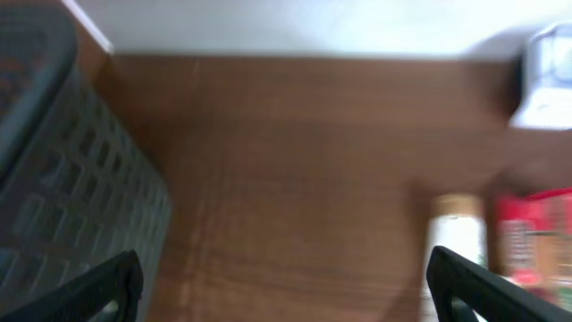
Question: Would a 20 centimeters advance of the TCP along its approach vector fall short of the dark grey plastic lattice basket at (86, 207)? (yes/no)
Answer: no

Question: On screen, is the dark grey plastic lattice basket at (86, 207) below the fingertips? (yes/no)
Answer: no

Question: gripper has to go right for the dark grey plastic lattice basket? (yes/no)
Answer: no

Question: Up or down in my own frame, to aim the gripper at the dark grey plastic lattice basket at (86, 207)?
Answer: down

